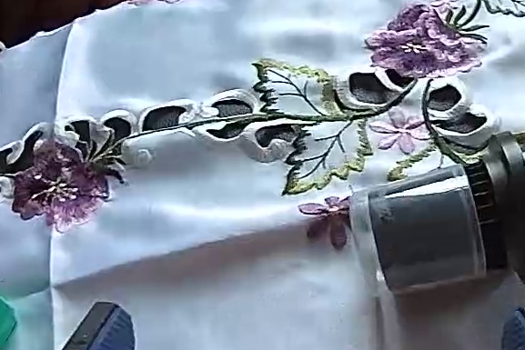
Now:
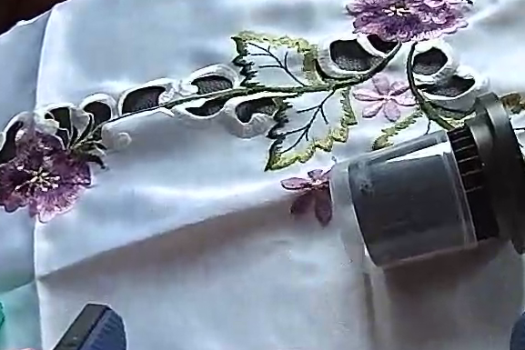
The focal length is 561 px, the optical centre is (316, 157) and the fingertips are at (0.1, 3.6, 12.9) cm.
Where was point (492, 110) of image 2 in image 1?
[508, 147]
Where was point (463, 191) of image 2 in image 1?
[477, 224]
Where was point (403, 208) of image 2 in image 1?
[420, 238]
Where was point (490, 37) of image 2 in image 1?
[503, 77]
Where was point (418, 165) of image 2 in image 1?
[435, 198]
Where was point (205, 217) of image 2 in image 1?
[223, 237]
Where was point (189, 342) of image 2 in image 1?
out of view
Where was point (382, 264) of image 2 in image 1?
[395, 289]
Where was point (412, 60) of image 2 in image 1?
[427, 96]
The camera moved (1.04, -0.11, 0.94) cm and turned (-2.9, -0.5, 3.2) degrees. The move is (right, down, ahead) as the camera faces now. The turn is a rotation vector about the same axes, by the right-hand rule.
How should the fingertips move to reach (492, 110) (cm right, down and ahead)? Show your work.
Same point in image 1: (508, 147)
Lens distortion: too large to triangulate
Depth: about 18.0 cm
Right of the camera: about 5.9 cm
Down from the camera: about -1.6 cm
Offset = (right, down, depth) - fingertips = (5.9, -1.6, 18.0) - (0.1, 3.6, 12.9) = (5.8, -5.2, 5.1) cm
If I closed now, would that point be between the fingertips? no
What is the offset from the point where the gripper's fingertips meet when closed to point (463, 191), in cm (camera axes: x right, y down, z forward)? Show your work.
Same point in image 1: (477, 224)
Lens distortion: too large to triangulate
Depth: about 17.6 cm
Right of the camera = (x - centre x) * depth / focal length = (463 - 316) * 17.6 / 561 = 4.6 cm
Down from the camera = (y - centre y) * depth / focal length = (191 - 157) * 17.6 / 561 = 1.1 cm
Offset = (right, down, depth) - fingertips = (4.6, 1.1, 17.6) - (0.1, 3.6, 12.9) = (4.5, -2.5, 4.7) cm
If I closed now, would that point be between the fingertips? no
